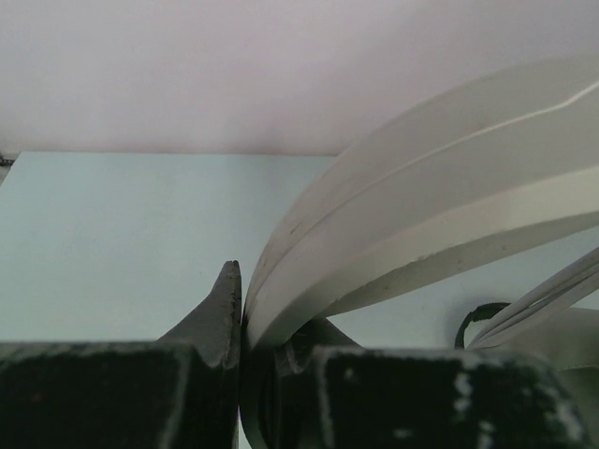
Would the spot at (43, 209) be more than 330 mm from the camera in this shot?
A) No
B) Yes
B)
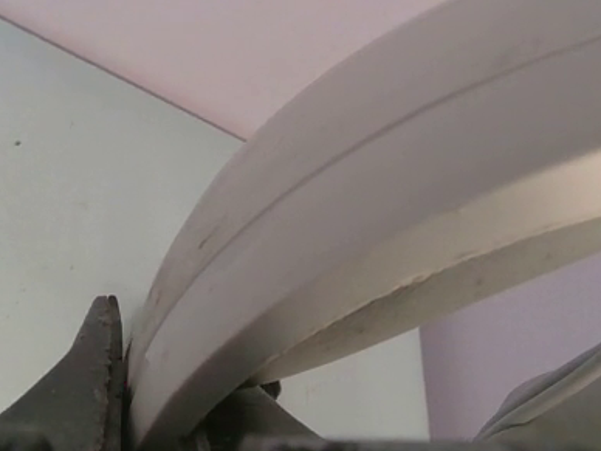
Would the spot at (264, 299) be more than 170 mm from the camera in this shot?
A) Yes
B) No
B)
